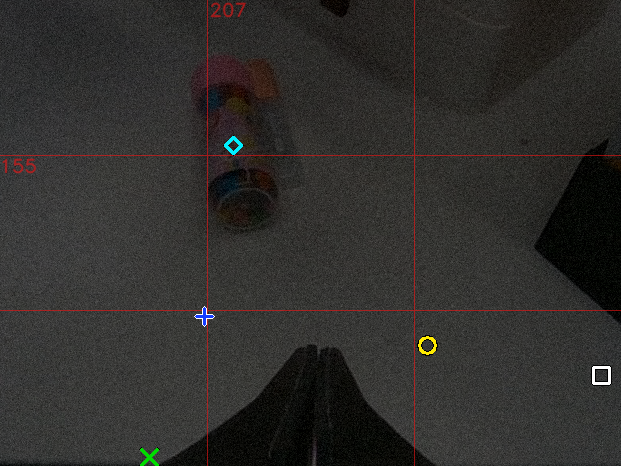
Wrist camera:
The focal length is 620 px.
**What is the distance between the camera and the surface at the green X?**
It's about 32 centimeters away.

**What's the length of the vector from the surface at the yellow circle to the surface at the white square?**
Straight line: 10 centimeters.

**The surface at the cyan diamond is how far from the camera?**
That's 39 centimeters.

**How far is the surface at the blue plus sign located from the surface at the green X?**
Roughly 9 centimeters in a straight line.

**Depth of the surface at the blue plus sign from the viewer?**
It's roughly 37 centimeters from the lens.

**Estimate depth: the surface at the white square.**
Around 34 centimeters.

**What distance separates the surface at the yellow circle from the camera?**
35 centimeters or so.

